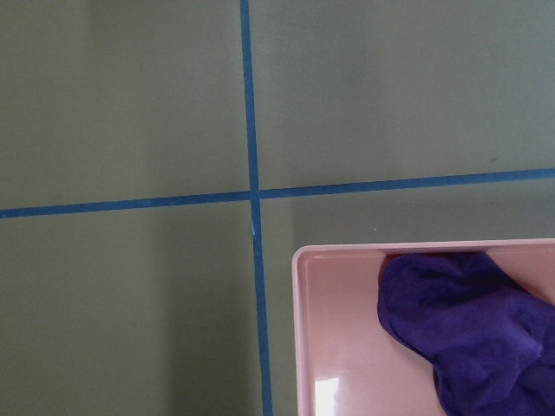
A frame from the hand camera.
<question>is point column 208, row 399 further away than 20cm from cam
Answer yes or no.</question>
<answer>yes</answer>
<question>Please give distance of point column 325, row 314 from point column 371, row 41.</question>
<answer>30.6cm</answer>
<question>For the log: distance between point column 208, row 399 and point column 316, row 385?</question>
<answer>11.4cm</answer>
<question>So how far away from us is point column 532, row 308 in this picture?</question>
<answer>36.7cm</answer>
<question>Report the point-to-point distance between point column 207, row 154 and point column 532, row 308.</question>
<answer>35.7cm</answer>
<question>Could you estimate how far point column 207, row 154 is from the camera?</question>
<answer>45.0cm</answer>
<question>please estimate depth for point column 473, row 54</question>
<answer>44.4cm</answer>
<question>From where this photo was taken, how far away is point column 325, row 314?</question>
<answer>42.0cm</answer>
